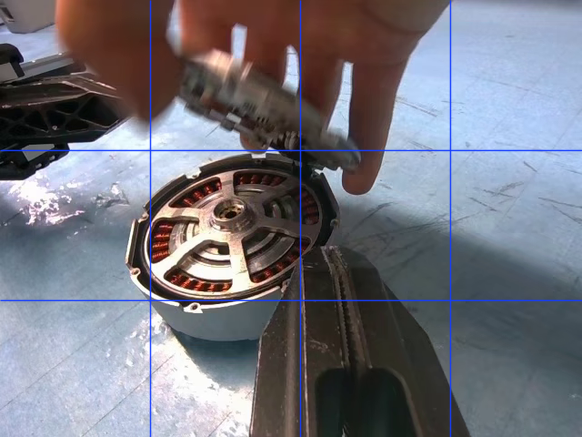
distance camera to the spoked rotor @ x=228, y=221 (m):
0.15
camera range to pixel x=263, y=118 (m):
0.12
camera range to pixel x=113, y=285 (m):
0.18
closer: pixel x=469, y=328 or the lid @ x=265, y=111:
lid @ x=265, y=111
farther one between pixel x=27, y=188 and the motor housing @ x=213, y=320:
pixel x=27, y=188
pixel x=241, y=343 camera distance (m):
0.15
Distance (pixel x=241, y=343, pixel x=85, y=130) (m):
0.12
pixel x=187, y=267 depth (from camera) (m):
0.15
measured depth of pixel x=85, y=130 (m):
0.16
